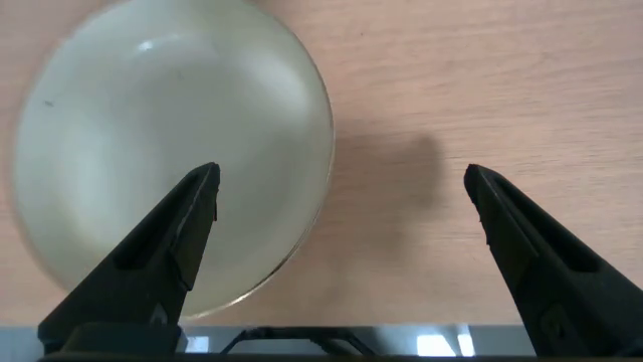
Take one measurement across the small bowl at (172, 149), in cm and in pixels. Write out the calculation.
Physical span ≈ 15.3 cm
Edges: (22, 113), (326, 186)
Span in pixels = √((326 − 22)² + (186 − 113)²) = 313 px
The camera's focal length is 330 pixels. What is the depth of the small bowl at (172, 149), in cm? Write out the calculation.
Distance = focal length × physical span / span in pixels = 330 × 15.3 / 313 = 16.1 cm
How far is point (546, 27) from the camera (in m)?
0.162
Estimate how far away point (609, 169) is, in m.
0.145
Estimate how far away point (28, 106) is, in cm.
16.0
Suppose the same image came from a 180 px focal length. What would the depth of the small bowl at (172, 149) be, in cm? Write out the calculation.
Distance = focal length × physical span / span in pixels = 180 × 15.3 / 313 = 8.8 cm
